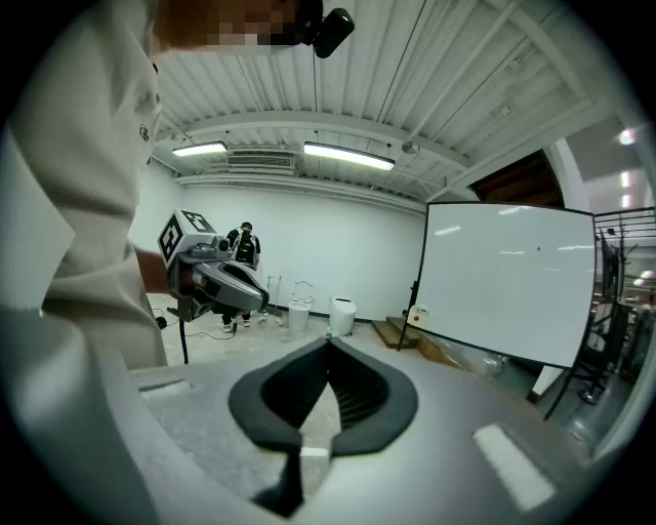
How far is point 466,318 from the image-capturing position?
727 mm

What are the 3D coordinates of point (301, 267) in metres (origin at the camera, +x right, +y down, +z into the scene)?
(-0.528, 0.086, 3.044)

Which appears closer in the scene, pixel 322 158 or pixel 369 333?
pixel 322 158

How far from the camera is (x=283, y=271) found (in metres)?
3.028

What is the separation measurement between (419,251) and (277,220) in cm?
314.4

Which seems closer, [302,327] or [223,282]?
[223,282]

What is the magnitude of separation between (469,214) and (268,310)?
3.166 meters

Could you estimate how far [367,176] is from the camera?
8.863 feet

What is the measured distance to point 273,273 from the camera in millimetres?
3019

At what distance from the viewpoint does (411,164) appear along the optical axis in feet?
6.683

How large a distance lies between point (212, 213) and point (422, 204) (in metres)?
4.516

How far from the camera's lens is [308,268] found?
3.049 meters

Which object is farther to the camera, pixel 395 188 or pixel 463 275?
pixel 395 188

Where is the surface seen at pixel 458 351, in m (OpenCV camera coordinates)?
(1.748, 1.187, 1.544)

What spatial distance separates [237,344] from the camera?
1.639 meters

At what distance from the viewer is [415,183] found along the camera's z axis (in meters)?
2.490

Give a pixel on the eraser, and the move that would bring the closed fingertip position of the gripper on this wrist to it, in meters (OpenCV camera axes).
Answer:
[416, 318], offset (0.561, 0.296, 0.760)

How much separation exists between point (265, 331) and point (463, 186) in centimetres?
372.0
